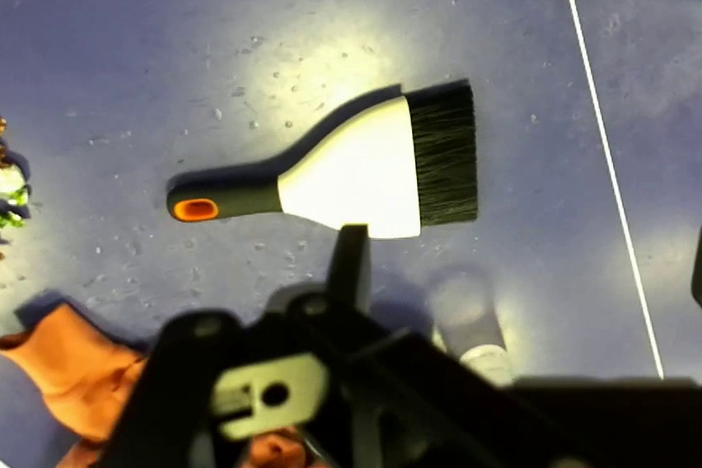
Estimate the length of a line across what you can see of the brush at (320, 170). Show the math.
True size ≈ 29.0 cm
Endpoints: (168, 187), (476, 154)
Apparent size = √((476 − 168)² + (187 − 154)²) = 310 px
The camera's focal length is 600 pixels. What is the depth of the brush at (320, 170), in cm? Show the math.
Depth = focal length × true size / apparent size = 600 × 29.0 / 310 = 56.1 cm
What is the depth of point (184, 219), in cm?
56.1
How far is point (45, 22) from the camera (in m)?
0.470
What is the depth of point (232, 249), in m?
0.606
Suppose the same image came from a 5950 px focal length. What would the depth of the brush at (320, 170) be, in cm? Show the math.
Depth = focal length × true size / apparent size = 5950 × 29.0 / 310 = 556.6 cm
